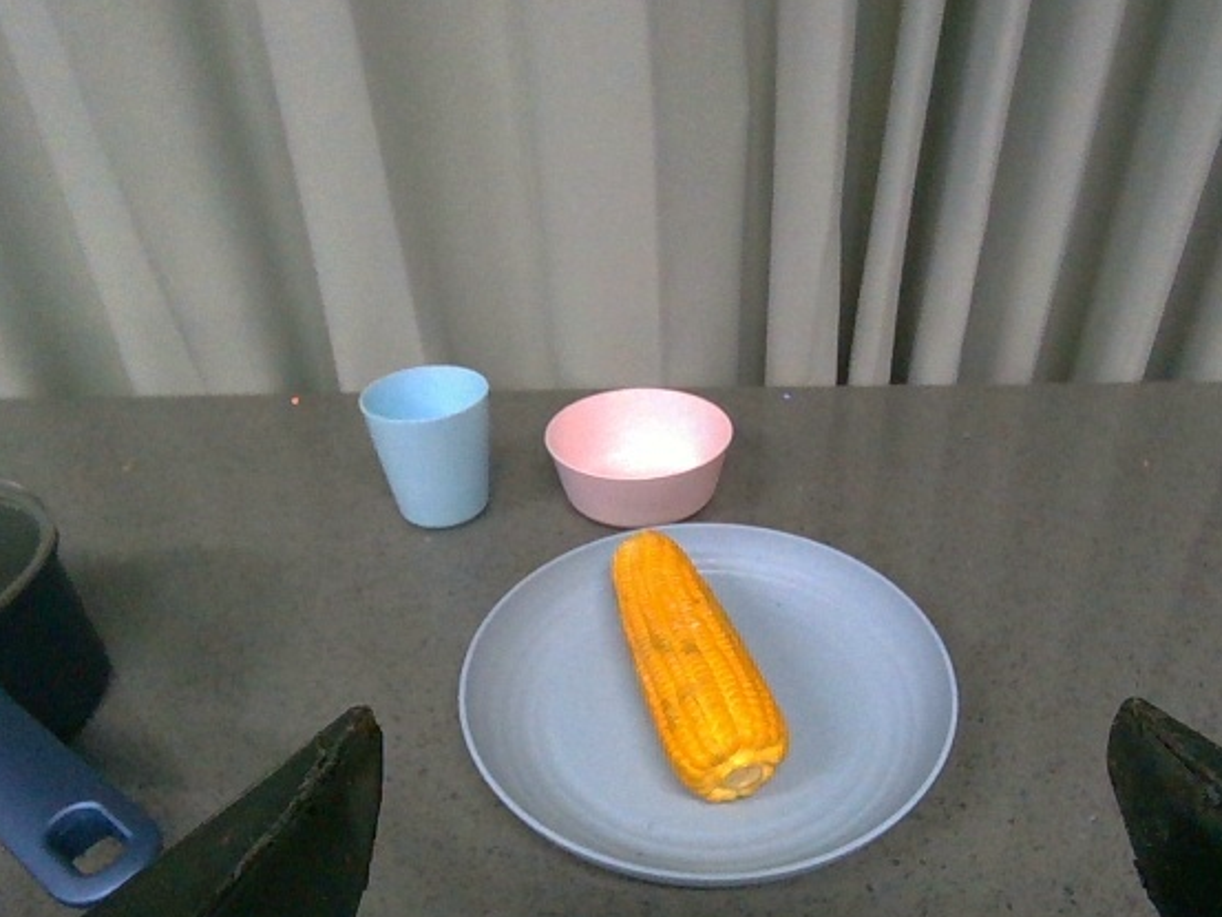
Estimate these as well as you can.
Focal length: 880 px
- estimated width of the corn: 4.9 cm
